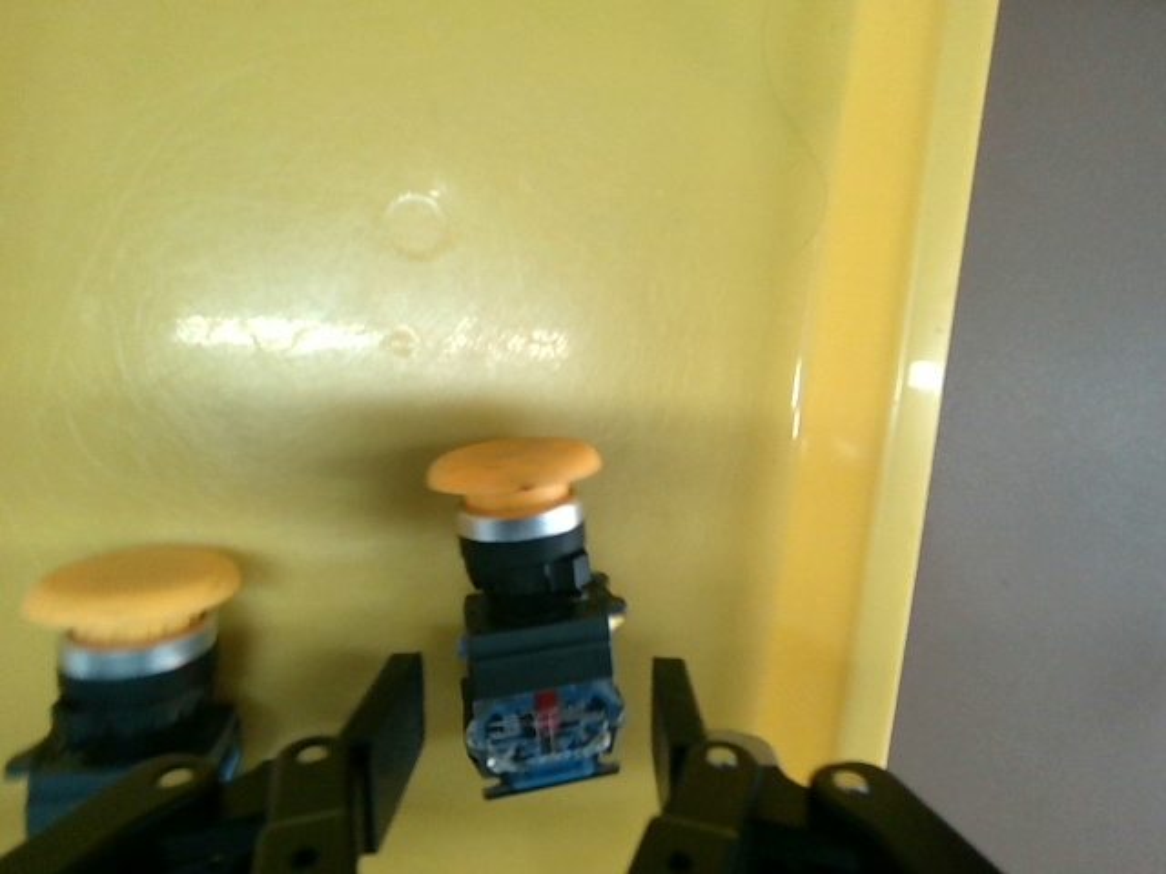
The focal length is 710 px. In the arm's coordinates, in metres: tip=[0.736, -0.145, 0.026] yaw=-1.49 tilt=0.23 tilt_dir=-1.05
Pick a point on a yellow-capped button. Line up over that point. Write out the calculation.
Yellow-capped button: at (532, 629)
Spot straight below the gripper: (541, 696)
Error right in the picture ≈ -0.003 m
Error up in the picture ≈ 0.018 m
Picture right, in the arm's axes = (cos(yaw), sin(yaw)) = (cos(-1.49), sin(-1.49)) = (0.081, -0.997)
Picture up, in the arm's axes = (-sin(yaw), cos(yaw)) = (0.997, 0.081)
Move = error right · picture right + error up · picture up = -0.003 · (0.081, -0.997) + 0.018 · (0.997, 0.081) = (0.018, 0.004) m
Target = tip + move = (0.736, -0.145) + (0.018, 0.004) = (0.754, -0.141) m
Length of the move = √(0.018² + 0.004²) = 0.018 m
Lined up before the move (within 0.02 m)? 0.018 < 0.02, so yes
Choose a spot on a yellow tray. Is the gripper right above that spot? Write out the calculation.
Yellow tray: at (875, 365)
Spot straight below the gripper: (541, 696)
Error right in the picture ≈ 0.091 m
Error up in the picture ≈ 0.077 m
Picture right, in the arm's axes = (cos(yaw), sin(yaw)) = (cos(-1.49), sin(-1.49)) = (0.081, -0.997)
Picture up, in the arm's axes = (-sin(yaw), cos(yaw)) = (0.997, 0.081)
Move = error right · picture right + error up · picture up = 0.091 · (0.081, -0.997) + 0.077 · (0.997, 0.081) = (0.084, -0.084) m
Target = tip + move = (0.736, -0.145) + (0.084, -0.084) = (0.820, -0.229) m
Length of the move = √(0.084² + (-0.084)²) = 0.119 m
Lined up (within 0.02 m)? 0.119 ≥ 0.02, so no
